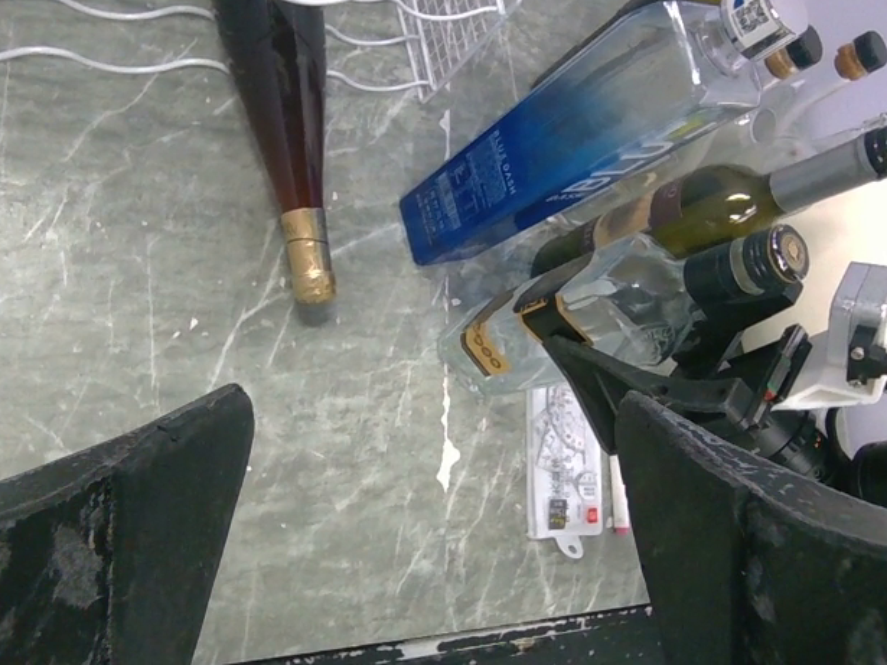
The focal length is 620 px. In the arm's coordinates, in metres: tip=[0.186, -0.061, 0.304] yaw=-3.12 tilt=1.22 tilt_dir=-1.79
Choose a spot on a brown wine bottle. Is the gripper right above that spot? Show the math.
Brown wine bottle: at (270, 29)
Where the gripper would land: (194, 449)
Error right in the image ≈ 0.005 m
Error up in the image ≈ 0.266 m
Image right, in the arm's axes = (cos(yaw), sin(yaw)) = (cos(-3.12), sin(-3.12)) = (-1.000, -0.022)
Image up, in the arm's axes = (-sin(yaw), cos(yaw)) = (0.022, -1.000)
Move = error right × image right + error up × image up = 0.005 × (-1.000, -0.022) + 0.266 × (0.022, -1.000) = (0.001, -0.266) m
New position = tip + move = (0.186, -0.061) + (0.001, -0.266) = (0.187, -0.327) m
Distance to move = √(0.001² + (-0.266)²) = 0.266 m
Lined up (within 0.02 m)? 0.266 ≥ 0.02, so no
